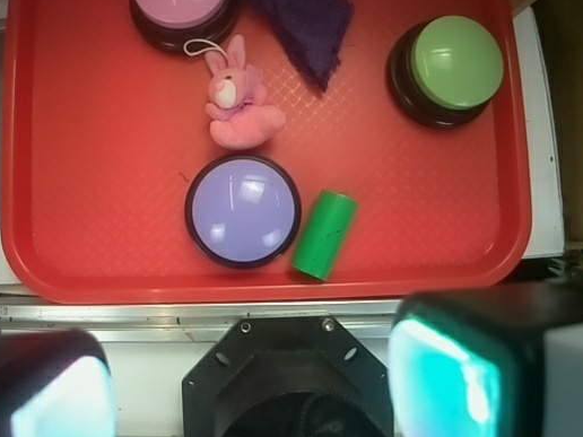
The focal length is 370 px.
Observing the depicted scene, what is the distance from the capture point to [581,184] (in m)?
0.309

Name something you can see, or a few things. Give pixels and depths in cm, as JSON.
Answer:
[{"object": "green button", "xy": [454, 60], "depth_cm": 27.0}, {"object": "green cylinder", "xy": [323, 235], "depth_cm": 26.5}, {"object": "lavender-blue button", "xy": [241, 209], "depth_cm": 24.8}, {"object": "red tray", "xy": [92, 146], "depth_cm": 27.2}, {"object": "small pink plush bunny", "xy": [238, 106], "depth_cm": 25.2}, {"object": "dark blue fuzzy cloth", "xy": [303, 10], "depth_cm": 27.8}]

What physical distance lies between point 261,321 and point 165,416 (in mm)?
105

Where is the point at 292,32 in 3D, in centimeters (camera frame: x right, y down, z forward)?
(0.1, -14.0, 27.7)

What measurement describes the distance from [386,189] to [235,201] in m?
0.123

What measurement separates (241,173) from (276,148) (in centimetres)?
5.0

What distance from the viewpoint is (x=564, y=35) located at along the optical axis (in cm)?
31.0

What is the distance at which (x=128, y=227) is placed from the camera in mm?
272

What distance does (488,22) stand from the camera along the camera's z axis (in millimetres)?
313

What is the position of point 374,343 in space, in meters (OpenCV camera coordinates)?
(0.063, 0.094, 0.284)

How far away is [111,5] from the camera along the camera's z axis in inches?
10.96

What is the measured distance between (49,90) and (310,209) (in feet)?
0.739

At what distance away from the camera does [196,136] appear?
0.282m

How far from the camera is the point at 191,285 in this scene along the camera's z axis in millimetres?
268

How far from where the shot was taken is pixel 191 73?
0.284 m
